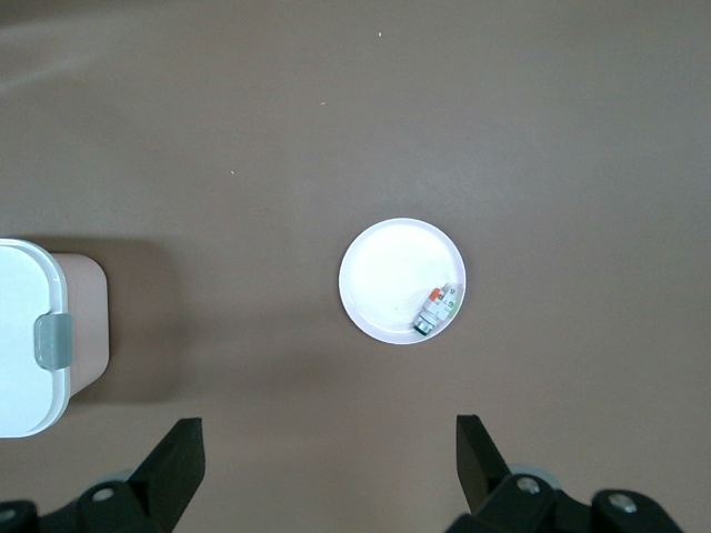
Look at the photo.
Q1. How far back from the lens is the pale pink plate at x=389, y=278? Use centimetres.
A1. Around 64.1 centimetres

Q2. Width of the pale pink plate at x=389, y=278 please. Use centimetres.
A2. Around 18.5 centimetres

